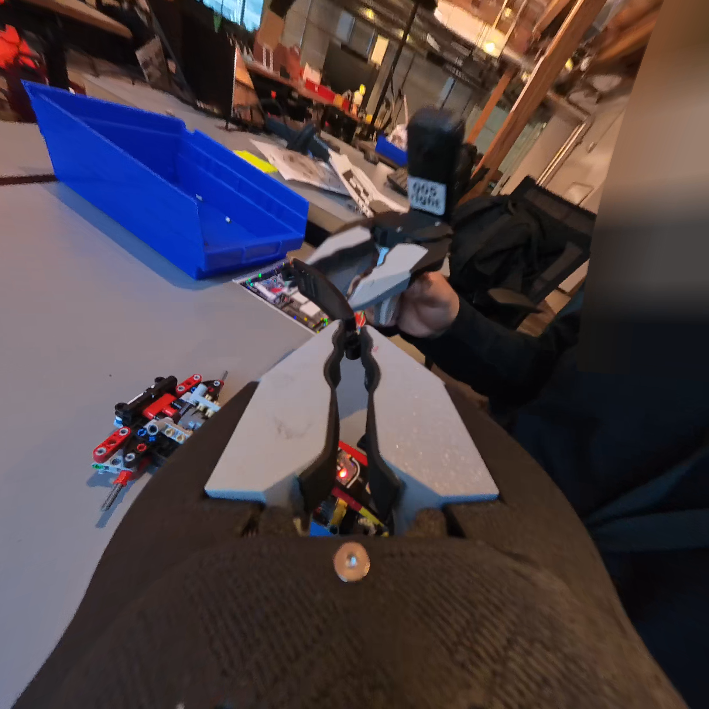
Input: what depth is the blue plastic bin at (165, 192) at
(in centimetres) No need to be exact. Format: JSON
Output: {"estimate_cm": 32}
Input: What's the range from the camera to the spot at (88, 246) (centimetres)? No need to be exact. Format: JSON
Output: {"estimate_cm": 34}
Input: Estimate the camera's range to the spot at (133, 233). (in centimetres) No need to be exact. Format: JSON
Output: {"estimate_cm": 39}
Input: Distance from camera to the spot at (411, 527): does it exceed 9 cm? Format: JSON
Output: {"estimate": false}
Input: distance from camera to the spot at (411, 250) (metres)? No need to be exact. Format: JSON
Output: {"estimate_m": 0.25}
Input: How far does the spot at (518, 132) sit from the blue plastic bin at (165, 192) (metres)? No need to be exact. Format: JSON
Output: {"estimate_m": 3.80}
